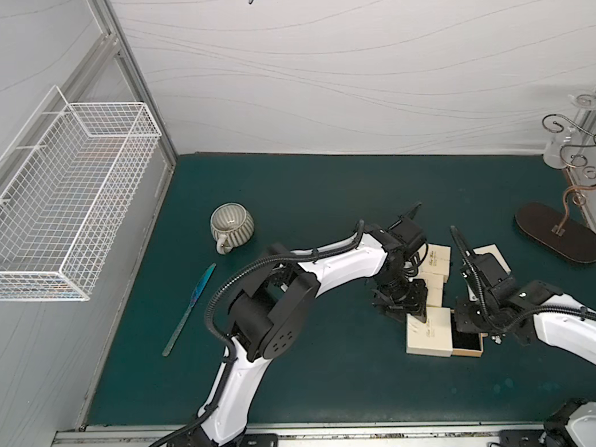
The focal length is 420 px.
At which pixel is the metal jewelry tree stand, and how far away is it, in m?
(593, 145), 0.824 m
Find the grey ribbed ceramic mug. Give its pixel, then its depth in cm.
(232, 222), 107.4 cm
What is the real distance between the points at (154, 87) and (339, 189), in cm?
55.0
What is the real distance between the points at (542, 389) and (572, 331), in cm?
35.7
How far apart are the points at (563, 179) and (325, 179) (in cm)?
68.7
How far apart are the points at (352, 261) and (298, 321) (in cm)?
13.7
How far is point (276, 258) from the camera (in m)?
0.56
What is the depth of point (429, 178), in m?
1.21
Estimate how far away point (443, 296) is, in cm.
92.3
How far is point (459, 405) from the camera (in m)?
0.82
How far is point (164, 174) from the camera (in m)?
1.23
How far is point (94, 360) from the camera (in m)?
0.86
